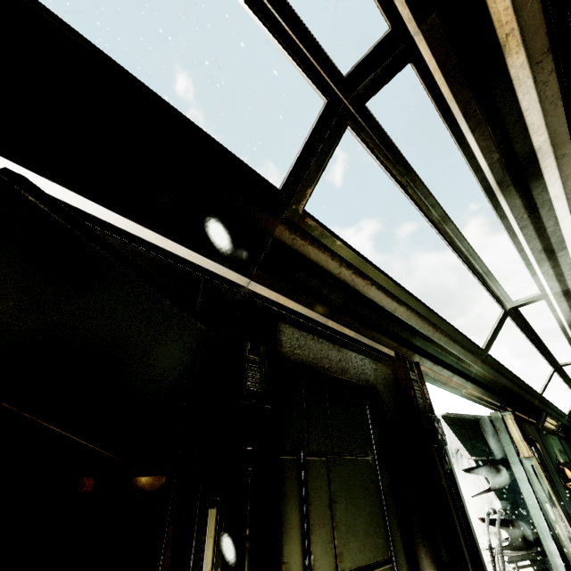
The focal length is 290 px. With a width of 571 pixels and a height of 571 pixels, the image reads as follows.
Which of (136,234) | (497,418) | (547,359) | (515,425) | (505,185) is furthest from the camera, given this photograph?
(547,359)

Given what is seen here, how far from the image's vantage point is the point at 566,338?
183 inches

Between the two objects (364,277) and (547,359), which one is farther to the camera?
(547,359)

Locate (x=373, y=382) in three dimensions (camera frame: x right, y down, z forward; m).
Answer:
(0.70, 0.78, 2.29)

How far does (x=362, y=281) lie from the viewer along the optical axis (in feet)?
7.16

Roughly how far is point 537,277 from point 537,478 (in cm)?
312

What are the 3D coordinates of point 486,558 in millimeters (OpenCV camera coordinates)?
(6194, 8391, 8789)

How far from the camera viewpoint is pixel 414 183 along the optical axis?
7.04 ft

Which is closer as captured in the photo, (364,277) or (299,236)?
(299,236)

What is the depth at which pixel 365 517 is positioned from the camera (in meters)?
1.63

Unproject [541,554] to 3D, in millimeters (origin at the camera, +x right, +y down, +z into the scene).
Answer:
(3693, 3887, 4125)

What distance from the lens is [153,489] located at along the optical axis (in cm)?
99

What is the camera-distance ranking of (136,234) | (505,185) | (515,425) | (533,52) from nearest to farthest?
(136,234) → (533,52) → (505,185) → (515,425)

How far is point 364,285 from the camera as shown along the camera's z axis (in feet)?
7.24

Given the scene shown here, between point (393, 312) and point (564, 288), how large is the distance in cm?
257

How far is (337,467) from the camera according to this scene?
166cm

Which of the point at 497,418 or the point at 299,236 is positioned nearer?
the point at 299,236

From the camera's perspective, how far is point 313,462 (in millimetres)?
1546

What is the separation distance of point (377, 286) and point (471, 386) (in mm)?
2718

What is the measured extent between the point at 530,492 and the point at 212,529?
5.47 m

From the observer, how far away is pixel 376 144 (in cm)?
188

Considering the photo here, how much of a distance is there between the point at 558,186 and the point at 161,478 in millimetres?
3156

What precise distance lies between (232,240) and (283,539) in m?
1.42
